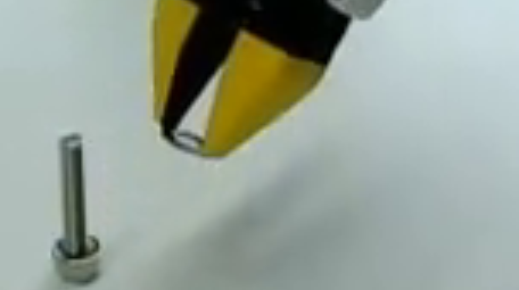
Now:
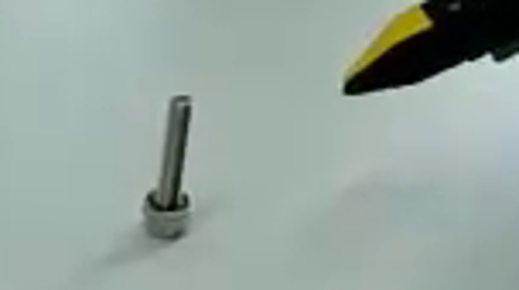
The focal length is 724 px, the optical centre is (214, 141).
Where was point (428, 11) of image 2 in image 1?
moved
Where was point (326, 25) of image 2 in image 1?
hidden
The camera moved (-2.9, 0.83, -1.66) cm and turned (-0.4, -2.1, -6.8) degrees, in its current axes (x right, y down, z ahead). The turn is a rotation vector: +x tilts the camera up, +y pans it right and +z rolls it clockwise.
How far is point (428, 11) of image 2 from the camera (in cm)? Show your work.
In image 1: it moved, so can't triangulate
Depth by eye ≈ 30.6 cm
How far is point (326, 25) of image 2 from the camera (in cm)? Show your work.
In image 1: hidden, so can't triangulate
Depth by eye ≈ 58.2 cm
